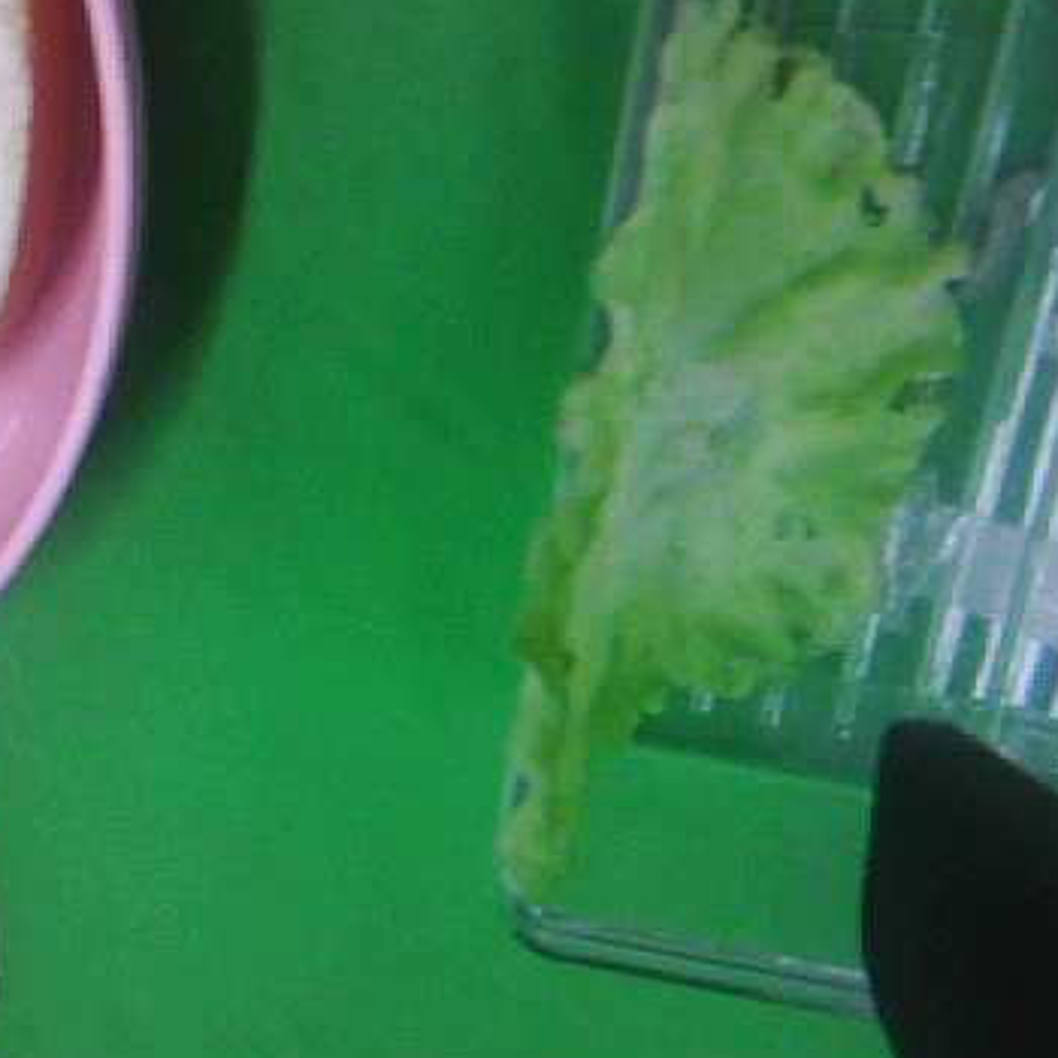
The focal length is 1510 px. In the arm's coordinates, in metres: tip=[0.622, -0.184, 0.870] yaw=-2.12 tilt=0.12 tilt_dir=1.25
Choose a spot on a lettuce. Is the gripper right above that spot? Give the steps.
Lettuce: pixel (730, 454)
Going straight down, the gripper lands at: (473, 353)
Error right in the image: about 0.040 m
Error up in the image: about -0.007 m
Image right, in the arm's axes = (cos(yaw), sin(yaw)) = (cos(-2.12), sin(-2.12)) = (-0.522, -0.853)
Image up, in the arm's axes = (-sin(yaw), cos(yaw)) = (0.853, -0.522)
Move = error right * image right + error up * image up = 0.040 * (-0.522, -0.853) + (-0.007) * (0.853, -0.522) = (-0.027, -0.030) m
Goal = tip + move = (0.622, -0.184) + (-0.027, -0.030) = (0.595, -0.214) m
Distance to move = sqrt((-0.027)^2 + (-0.030)^2) = 0.040 m
Lined up (within 0.02 m)? 0.040 >= 0.02, so no
